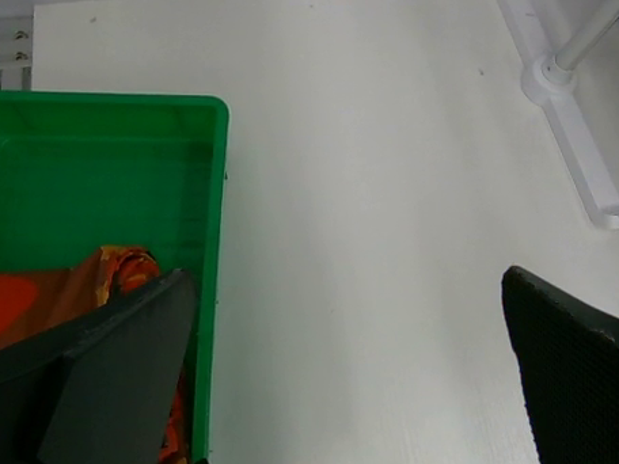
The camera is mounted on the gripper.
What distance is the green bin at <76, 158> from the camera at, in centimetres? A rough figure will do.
54
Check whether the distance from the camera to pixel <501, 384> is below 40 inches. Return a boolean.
true
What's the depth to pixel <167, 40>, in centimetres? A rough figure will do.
59
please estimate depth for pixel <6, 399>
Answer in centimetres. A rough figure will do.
7
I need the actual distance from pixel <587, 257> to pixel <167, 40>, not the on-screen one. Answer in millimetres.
505
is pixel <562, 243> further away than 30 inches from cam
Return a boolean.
false
